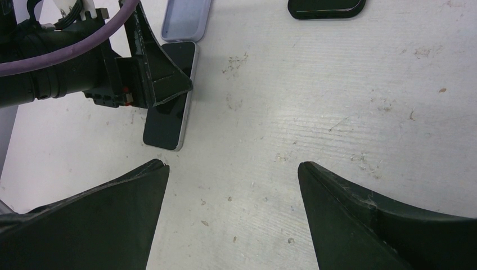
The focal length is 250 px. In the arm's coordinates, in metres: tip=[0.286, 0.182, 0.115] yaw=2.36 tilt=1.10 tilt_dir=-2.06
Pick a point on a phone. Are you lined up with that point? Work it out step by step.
Phone: at (168, 121)
Where the gripper would land, going straight down: (288, 167)
Gap right in the picture ≈ -0.160 m
Gap up in the picture ≈ 0.061 m
Picture right, in the arm's axes = (cos(yaw), sin(yaw)) = (cos(2.36), sin(2.36)) = (-0.710, 0.704)
Picture up, in the arm's axes = (-sin(yaw), cos(yaw)) = (-0.704, -0.710)
Move = gap right × picture right + gap up × picture up = -0.160 × (-0.710, 0.704) + 0.061 × (-0.704, -0.710) = (0.071, -0.156) m
Goal = tip + move = (0.286, 0.182) + (0.071, -0.156) = (0.357, 0.026) m
Distance to move = √(0.071² + (-0.156)²) = 0.171 m
Lined up (within 0.02 m)? 0.171 ≥ 0.02, so no
